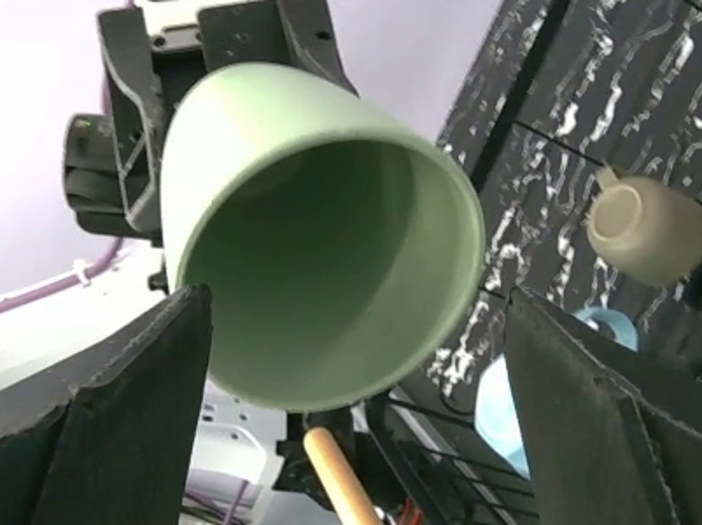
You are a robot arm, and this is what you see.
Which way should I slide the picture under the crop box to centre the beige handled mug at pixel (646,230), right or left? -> Left.
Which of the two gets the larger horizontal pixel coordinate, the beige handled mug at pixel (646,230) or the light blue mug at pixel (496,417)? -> The beige handled mug.
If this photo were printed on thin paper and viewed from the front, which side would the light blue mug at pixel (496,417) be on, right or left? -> Right.
